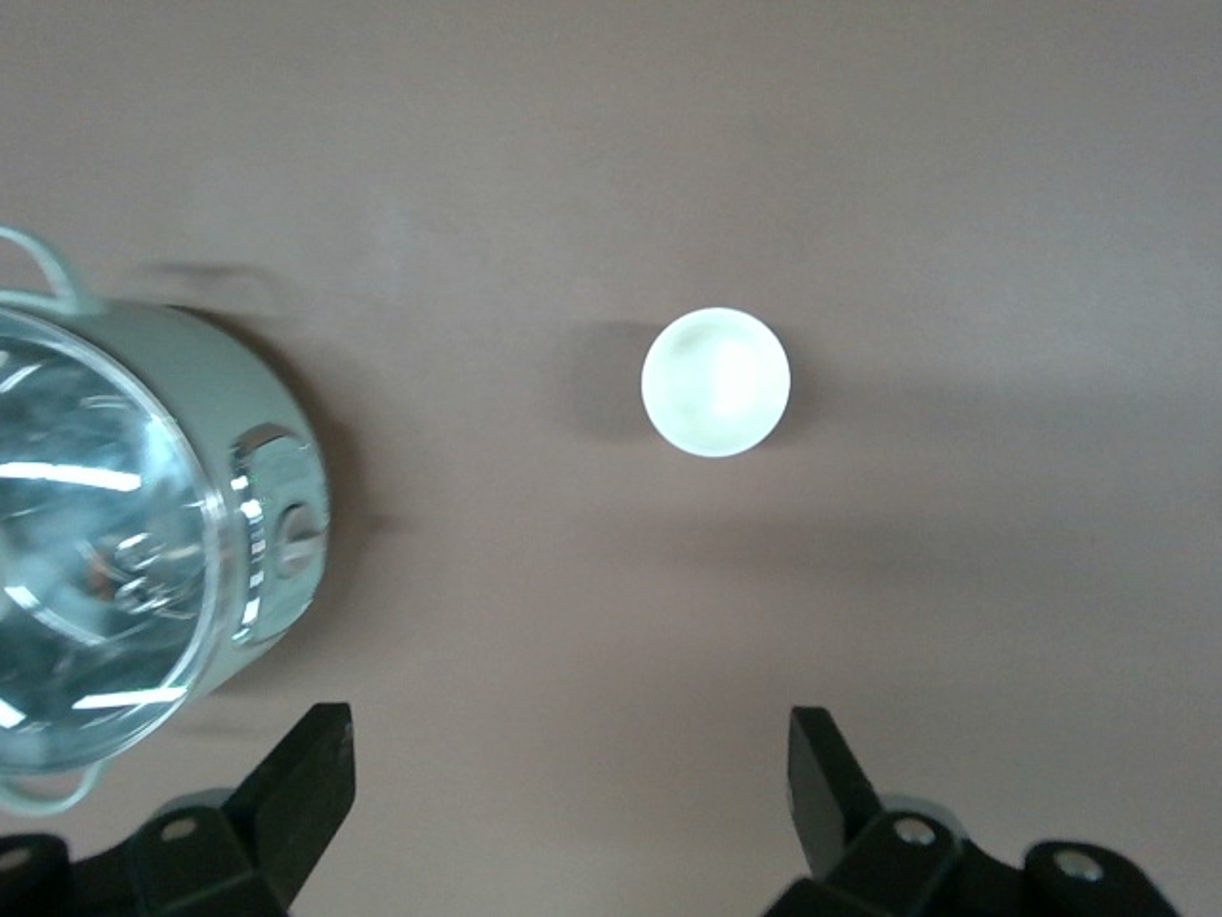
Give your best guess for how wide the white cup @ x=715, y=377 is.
0.078 m

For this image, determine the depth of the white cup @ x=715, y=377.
0.413 m

